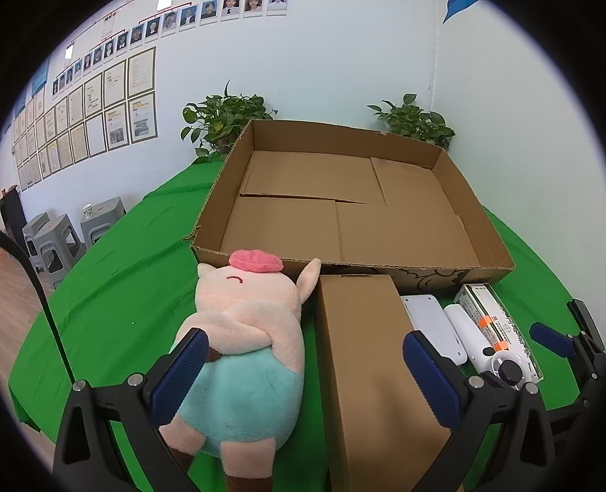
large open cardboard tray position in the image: (489, 234)
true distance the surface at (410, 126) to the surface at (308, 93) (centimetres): 53.9
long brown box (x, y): (371, 363)
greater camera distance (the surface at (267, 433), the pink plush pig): pink plush pig
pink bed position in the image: not found
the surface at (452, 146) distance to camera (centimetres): 90.4
